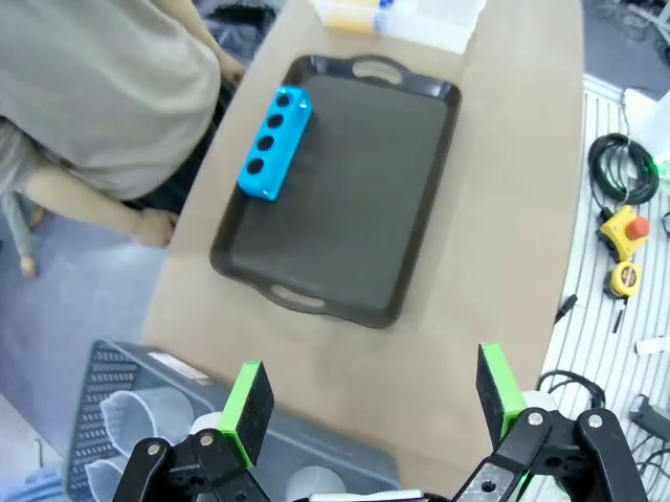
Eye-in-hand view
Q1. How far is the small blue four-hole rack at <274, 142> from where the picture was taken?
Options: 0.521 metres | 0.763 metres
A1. 0.521 metres

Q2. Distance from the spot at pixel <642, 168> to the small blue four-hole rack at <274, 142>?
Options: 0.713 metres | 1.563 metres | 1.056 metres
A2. 0.713 metres

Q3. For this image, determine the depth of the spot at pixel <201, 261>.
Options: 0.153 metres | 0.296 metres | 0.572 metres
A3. 0.572 metres

